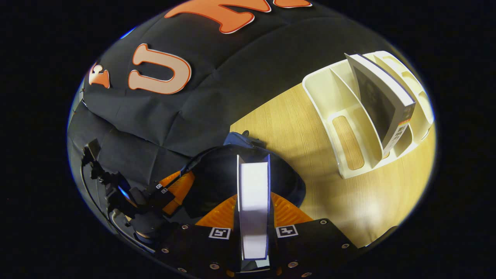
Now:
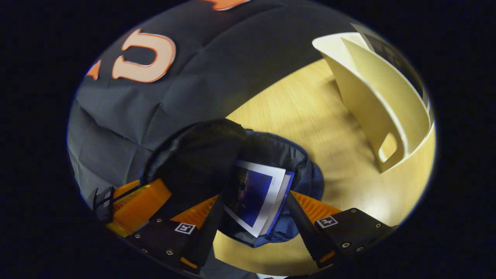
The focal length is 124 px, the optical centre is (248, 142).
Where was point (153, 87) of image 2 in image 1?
[172, 99]
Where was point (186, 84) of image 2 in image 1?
[202, 97]
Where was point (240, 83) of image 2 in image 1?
[248, 96]
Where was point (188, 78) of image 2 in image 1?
[204, 93]
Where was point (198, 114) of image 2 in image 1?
[212, 121]
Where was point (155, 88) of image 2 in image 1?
[174, 100]
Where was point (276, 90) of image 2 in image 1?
[278, 102]
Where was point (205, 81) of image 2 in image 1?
[218, 95]
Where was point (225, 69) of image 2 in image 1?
[235, 85]
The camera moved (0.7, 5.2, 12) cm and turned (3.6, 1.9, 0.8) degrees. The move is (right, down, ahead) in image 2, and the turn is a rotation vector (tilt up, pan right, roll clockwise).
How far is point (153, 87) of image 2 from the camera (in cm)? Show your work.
In image 1: (172, 99)
Lens distortion: too large to triangulate
Estimated depth ≈ 31.1 cm
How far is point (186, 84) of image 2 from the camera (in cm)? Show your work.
In image 1: (202, 97)
Lens distortion: too large to triangulate
Estimated depth ≈ 35.2 cm
